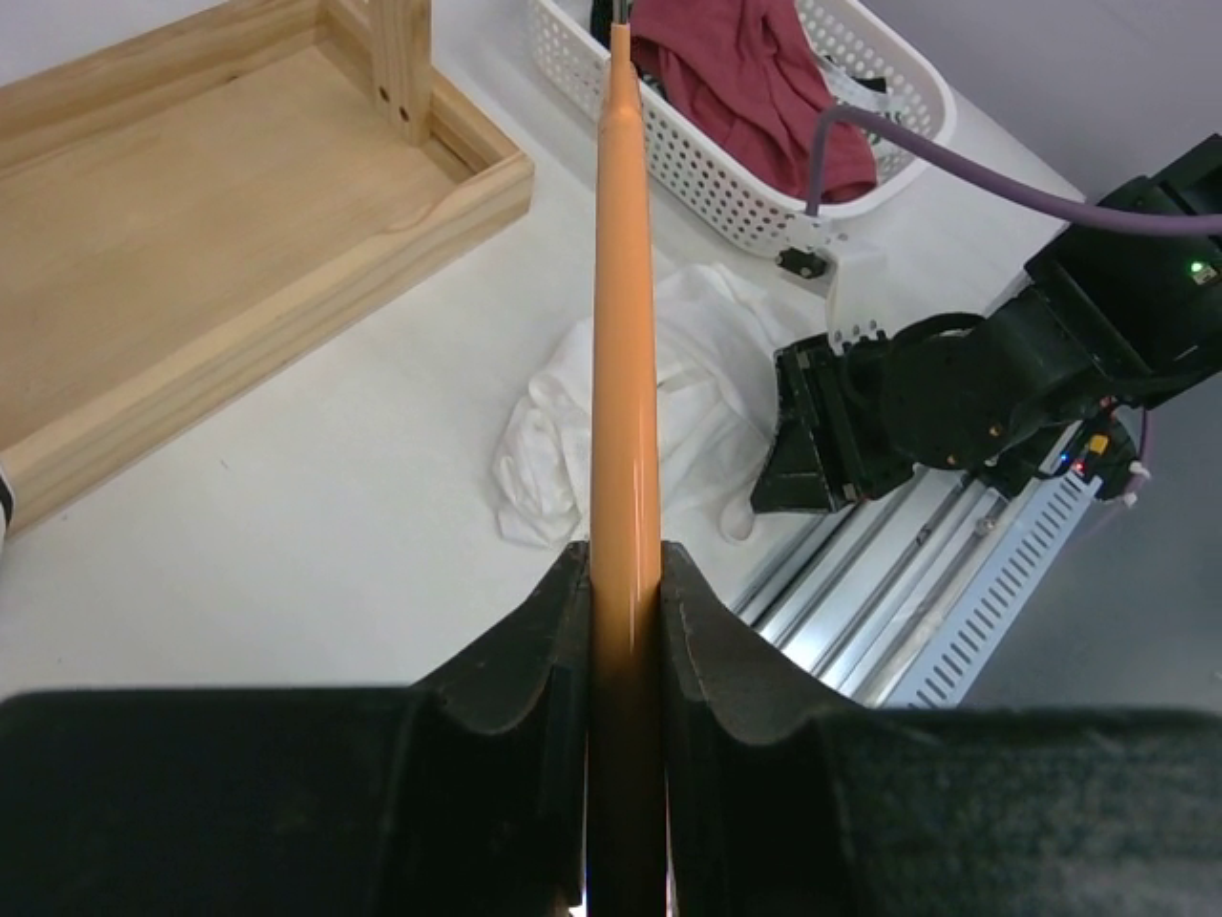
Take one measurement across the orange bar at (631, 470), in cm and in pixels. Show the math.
True span ≈ 1.1 cm
Opposite edges: (592, 470), (657, 470)
Span in pixels = 657 − 592 = 65 px
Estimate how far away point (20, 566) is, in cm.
40.4
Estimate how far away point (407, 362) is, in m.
0.502
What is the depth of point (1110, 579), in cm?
55.1
